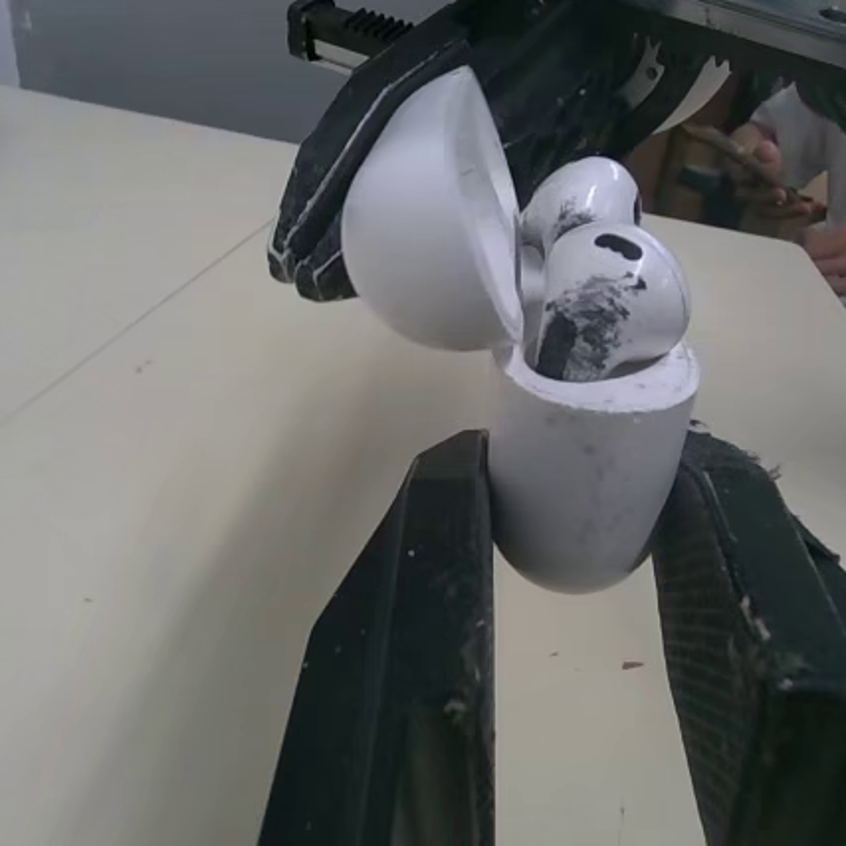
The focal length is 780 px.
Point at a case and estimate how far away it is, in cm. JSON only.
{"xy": [591, 466], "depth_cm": 7.2}
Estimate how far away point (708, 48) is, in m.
0.14
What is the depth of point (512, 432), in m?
0.07
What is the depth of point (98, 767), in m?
0.17
